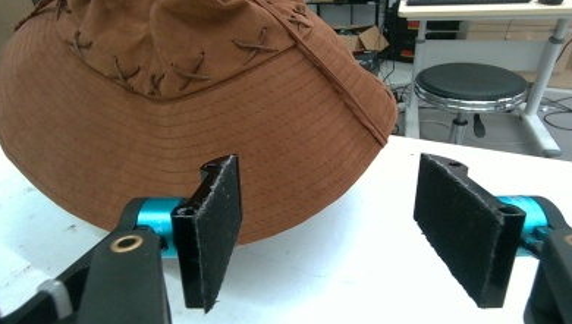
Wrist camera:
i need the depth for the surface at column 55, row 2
roughly 24.5 centimeters
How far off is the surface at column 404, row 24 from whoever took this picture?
roughly 251.7 centimeters
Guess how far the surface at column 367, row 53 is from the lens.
roughly 180.6 centimeters
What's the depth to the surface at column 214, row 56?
roughly 18.9 centimeters
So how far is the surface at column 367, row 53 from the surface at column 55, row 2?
roughly 176.1 centimeters
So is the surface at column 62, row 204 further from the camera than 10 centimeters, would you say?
yes
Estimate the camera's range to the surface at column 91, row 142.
roughly 22.2 centimeters
